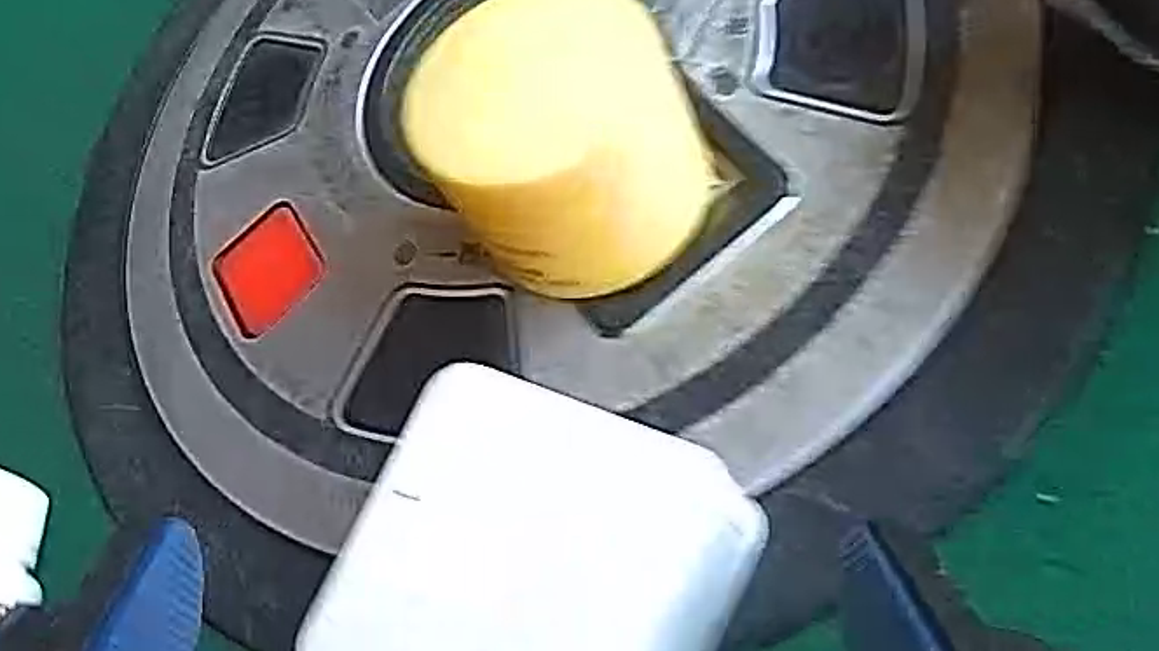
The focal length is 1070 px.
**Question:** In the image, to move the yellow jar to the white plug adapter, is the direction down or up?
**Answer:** down

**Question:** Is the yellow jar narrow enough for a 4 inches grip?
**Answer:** yep

